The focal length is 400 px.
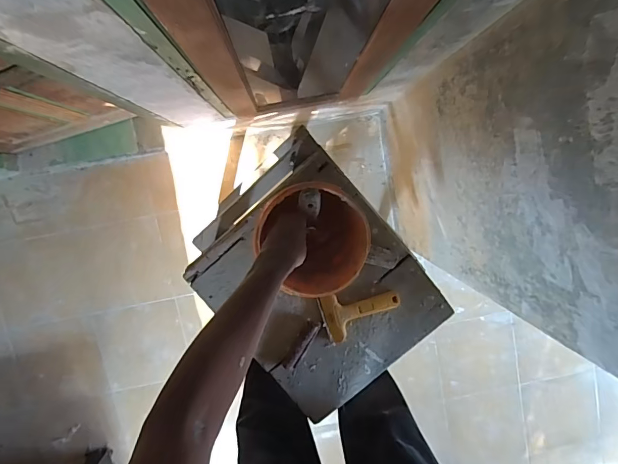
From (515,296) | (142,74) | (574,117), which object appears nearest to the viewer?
(574,117)

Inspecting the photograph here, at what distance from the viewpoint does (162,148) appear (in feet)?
5.745

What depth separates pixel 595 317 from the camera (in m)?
0.667

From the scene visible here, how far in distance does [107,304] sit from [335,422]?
1.384 meters

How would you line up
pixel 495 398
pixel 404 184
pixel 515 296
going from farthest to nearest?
1. pixel 495 398
2. pixel 404 184
3. pixel 515 296

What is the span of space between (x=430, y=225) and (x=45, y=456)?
6.672 ft

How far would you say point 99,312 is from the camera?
6.048 feet

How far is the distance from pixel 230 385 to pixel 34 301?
1854mm

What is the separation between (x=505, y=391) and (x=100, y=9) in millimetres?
2260

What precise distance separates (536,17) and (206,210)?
1459 mm

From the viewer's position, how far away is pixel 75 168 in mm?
1752

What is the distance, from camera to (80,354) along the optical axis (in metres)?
1.851

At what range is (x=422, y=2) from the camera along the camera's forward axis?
610 mm

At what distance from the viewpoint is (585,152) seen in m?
0.619

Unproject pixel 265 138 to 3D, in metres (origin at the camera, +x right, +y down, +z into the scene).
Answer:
(-0.191, -0.410, 1.769)

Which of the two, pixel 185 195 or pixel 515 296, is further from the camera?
pixel 185 195

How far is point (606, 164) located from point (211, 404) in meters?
0.618

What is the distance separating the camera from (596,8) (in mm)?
549

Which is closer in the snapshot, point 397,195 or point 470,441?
point 397,195

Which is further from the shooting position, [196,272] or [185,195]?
[185,195]

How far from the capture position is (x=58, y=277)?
182.4 cm

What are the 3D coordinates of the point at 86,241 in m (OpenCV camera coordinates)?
(-1.005, 0.042, 1.821)

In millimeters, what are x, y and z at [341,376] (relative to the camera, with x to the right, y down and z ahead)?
(63, 279, 779)
